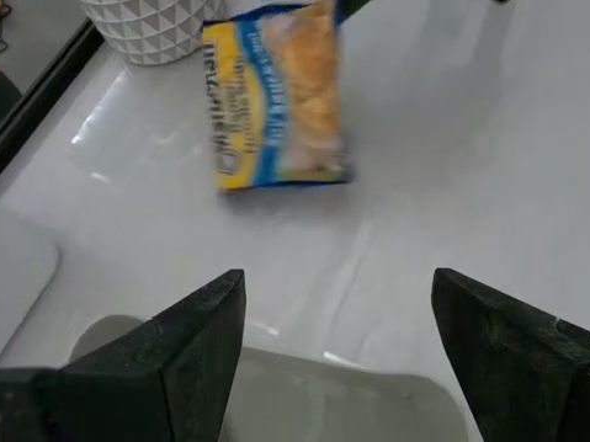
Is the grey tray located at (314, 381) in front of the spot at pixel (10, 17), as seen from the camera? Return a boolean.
True
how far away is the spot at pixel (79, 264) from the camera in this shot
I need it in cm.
32.0 centimetres
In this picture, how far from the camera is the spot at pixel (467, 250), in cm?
26.5 centimetres
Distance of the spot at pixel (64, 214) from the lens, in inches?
13.5 inches
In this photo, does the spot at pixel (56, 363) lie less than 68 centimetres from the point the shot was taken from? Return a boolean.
True
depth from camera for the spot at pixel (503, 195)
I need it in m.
0.276 metres
